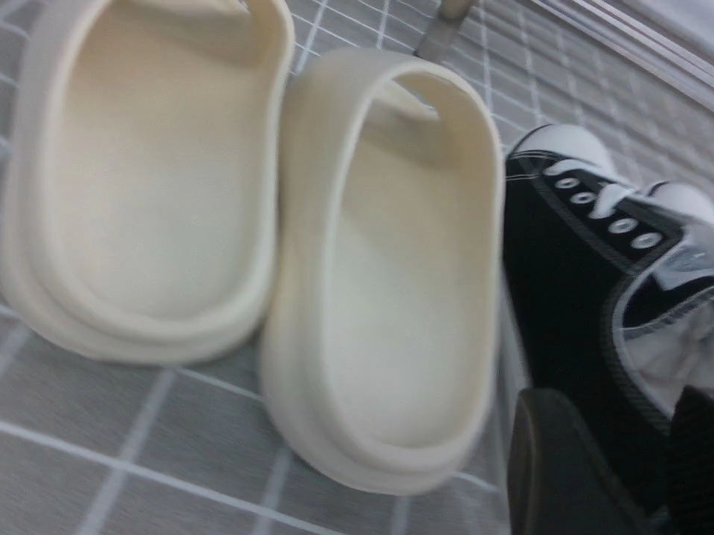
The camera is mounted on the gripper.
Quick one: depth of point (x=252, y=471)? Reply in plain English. 0.218 metres.
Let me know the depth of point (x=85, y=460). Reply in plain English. I'd estimate 0.196 metres.
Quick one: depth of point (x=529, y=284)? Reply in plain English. The depth is 0.308 metres.
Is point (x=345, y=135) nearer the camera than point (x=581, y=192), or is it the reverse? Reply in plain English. Point (x=345, y=135), it seems.
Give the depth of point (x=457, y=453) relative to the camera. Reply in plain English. Roughly 0.224 metres.
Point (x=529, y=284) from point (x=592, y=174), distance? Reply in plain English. Around 0.074 metres.
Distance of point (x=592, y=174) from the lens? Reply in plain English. Approximately 0.339 metres.
